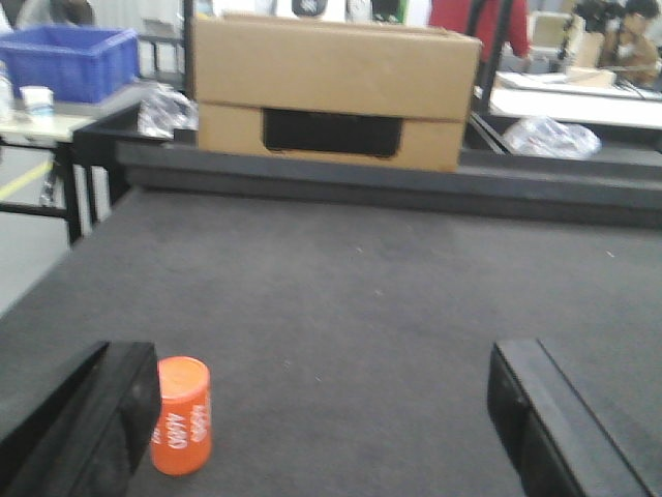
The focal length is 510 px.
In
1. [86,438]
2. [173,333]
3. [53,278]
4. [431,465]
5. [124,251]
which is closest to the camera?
[86,438]

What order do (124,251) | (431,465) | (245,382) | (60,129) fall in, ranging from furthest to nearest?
(60,129) → (124,251) → (245,382) → (431,465)

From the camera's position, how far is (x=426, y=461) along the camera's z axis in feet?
1.42

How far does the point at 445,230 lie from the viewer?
85.4 cm

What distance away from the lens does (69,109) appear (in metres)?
1.44

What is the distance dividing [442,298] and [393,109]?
1.175ft

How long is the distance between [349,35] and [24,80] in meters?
1.05

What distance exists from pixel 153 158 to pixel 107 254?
233 millimetres

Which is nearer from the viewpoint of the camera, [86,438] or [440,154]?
[86,438]

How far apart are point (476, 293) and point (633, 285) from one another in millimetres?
242

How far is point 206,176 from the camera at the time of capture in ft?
2.96

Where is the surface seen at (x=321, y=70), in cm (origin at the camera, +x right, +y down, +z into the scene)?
(-0.2, -25.7, 83.8)

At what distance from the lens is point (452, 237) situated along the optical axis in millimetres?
831

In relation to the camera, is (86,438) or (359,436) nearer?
(86,438)

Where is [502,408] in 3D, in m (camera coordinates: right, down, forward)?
(0.035, 0.035, 0.100)

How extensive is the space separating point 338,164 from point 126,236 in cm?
36.1

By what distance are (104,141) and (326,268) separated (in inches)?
32.72

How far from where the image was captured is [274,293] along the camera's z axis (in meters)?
0.65

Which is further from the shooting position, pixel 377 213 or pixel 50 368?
pixel 377 213

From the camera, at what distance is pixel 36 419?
0.08 metres

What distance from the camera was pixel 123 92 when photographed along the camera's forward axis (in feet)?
5.49

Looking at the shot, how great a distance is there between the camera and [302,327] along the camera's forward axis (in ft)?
1.93

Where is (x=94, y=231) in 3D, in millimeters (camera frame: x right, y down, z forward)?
(-340, 4, 771)
